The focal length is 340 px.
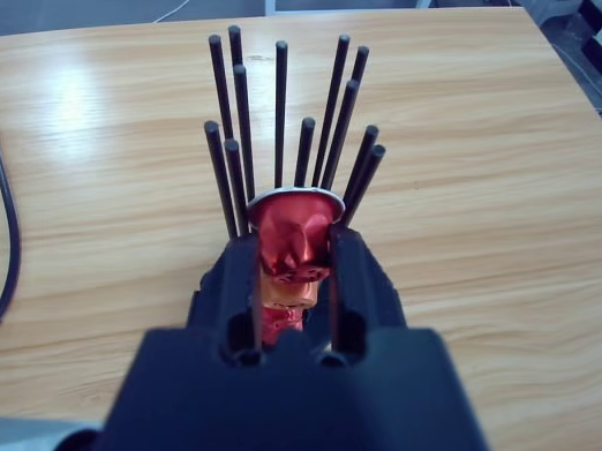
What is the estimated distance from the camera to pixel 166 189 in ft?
1.03

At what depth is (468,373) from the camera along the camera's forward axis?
25.9 centimetres

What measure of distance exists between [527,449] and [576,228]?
0.21m

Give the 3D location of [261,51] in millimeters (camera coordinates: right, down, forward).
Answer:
(-47, -202, 411)

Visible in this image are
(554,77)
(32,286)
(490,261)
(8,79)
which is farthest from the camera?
(554,77)

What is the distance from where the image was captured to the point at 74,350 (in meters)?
0.24

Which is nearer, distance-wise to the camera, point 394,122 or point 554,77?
point 394,122

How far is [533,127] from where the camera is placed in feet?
1.28

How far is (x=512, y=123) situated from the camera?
388 millimetres

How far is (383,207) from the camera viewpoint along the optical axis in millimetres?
323

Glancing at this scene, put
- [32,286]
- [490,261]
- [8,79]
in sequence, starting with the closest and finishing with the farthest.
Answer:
[32,286]
[490,261]
[8,79]

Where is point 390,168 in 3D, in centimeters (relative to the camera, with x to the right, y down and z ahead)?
(8.8, -5.5, 34.5)

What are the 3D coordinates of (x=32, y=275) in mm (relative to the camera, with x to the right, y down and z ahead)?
(-215, 40, 265)

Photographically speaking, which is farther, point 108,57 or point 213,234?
point 108,57

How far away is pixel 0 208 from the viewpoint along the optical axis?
289 millimetres

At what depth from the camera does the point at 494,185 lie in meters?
0.35

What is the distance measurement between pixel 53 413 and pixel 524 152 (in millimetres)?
477

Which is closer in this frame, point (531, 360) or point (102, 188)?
point (531, 360)

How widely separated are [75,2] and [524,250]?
84.09 inches

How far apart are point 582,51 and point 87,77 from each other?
226.9 centimetres

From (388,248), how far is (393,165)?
92mm

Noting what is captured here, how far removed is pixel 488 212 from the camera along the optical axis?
1.082 ft

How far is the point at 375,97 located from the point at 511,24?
252mm
